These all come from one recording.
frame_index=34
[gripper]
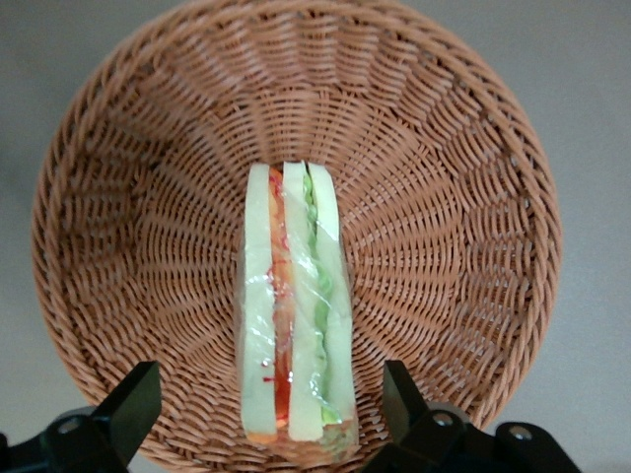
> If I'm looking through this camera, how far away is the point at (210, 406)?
~26 cm
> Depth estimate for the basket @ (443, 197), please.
~24 cm
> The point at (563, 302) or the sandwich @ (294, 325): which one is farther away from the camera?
the point at (563, 302)
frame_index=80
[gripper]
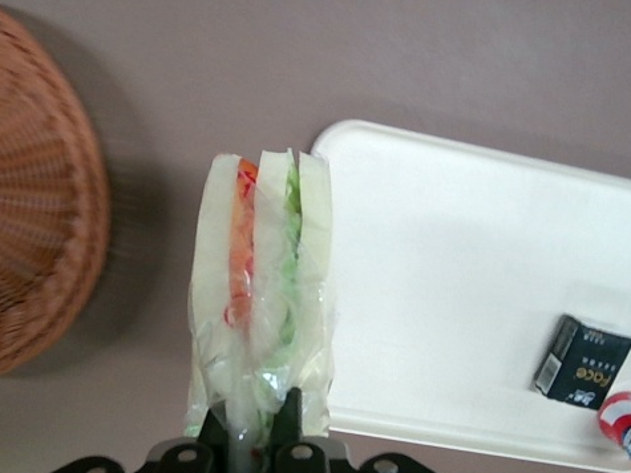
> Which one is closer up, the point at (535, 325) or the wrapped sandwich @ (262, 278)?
the wrapped sandwich @ (262, 278)
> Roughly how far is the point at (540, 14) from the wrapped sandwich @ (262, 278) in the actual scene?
~35 cm
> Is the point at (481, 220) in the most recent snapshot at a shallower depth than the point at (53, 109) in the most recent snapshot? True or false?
false
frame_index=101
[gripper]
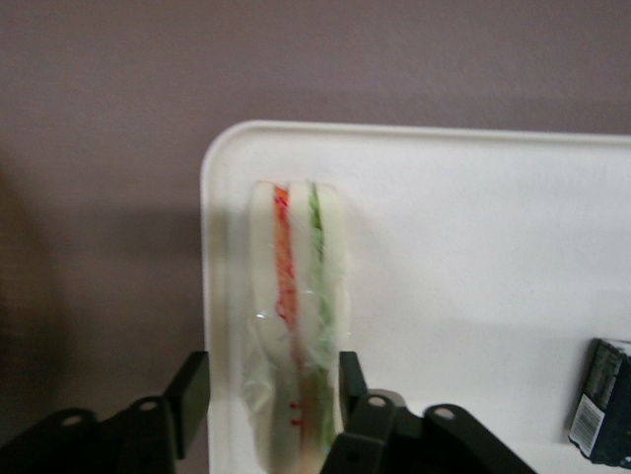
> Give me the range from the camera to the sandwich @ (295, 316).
~19 cm
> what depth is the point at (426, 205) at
~23 cm
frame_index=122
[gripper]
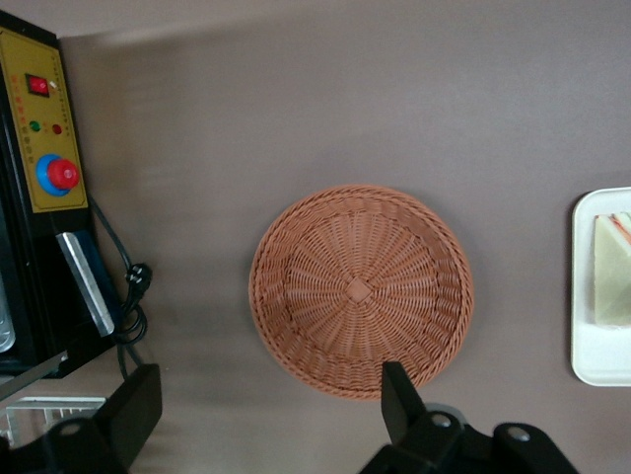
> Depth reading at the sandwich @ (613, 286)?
~49 cm
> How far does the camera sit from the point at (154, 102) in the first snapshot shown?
~22 cm
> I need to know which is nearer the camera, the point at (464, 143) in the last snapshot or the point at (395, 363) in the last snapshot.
the point at (395, 363) in the last snapshot
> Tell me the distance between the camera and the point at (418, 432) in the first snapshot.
~10 cm
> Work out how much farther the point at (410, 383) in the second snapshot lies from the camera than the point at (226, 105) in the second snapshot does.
~6 cm
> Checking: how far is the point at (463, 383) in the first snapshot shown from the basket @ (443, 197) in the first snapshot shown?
~12 cm
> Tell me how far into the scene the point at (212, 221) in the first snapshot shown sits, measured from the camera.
~25 cm
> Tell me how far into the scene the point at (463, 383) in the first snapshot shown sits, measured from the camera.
~23 cm
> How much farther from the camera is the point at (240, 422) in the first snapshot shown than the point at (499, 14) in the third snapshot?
5 cm
